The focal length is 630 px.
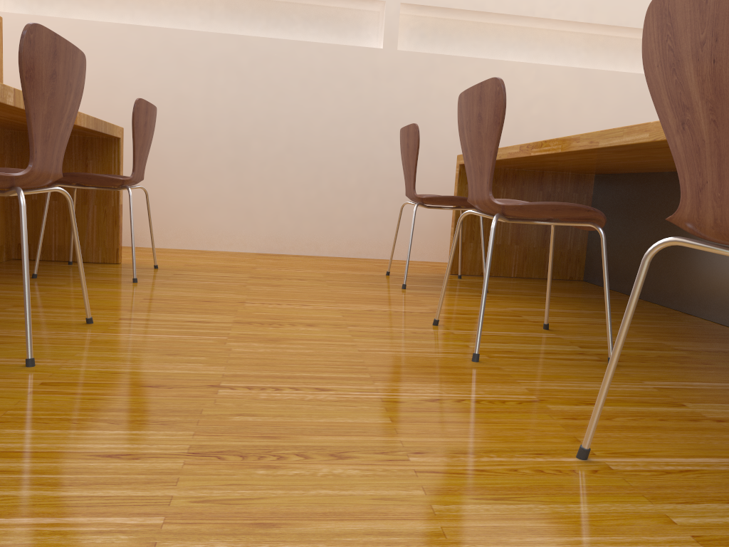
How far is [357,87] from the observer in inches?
142

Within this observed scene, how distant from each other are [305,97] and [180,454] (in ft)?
9.67

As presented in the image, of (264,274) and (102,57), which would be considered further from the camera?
(102,57)

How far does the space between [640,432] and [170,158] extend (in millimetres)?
3023

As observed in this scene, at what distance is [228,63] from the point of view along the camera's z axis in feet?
11.5

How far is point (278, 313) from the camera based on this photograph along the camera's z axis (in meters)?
1.98

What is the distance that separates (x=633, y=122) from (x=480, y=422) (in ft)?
10.8

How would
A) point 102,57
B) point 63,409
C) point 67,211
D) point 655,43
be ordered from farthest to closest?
point 102,57, point 67,211, point 63,409, point 655,43

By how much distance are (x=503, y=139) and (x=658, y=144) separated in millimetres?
2261

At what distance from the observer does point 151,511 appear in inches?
29.9

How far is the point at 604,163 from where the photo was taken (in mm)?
2389

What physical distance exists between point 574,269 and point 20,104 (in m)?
2.64

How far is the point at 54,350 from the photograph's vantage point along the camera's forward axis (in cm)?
141

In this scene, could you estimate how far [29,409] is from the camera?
106 cm

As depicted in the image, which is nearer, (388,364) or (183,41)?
(388,364)

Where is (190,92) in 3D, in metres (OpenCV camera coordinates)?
(-0.97, -1.00, 3.50)

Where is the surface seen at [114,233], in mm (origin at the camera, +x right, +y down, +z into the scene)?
(-1117, -176, 2819)

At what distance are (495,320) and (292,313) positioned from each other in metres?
0.67

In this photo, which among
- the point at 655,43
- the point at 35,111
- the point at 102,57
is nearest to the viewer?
the point at 655,43

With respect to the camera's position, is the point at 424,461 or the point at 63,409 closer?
the point at 424,461

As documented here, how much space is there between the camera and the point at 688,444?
1.09 meters

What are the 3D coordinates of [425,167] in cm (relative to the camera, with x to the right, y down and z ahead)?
(36, -63, 373)

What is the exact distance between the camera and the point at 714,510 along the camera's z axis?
86 centimetres
